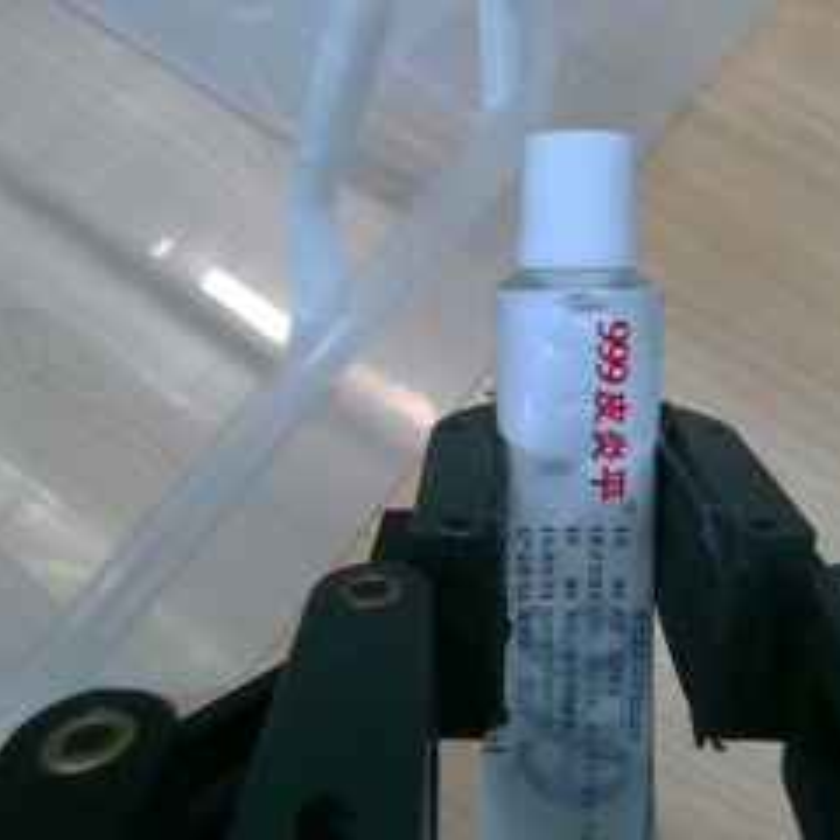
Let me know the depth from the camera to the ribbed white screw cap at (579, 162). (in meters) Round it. 0.09m
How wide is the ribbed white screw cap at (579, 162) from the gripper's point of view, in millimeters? 13mm
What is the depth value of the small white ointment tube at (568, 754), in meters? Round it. 0.09m
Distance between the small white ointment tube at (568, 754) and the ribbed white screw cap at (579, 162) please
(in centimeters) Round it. 7cm
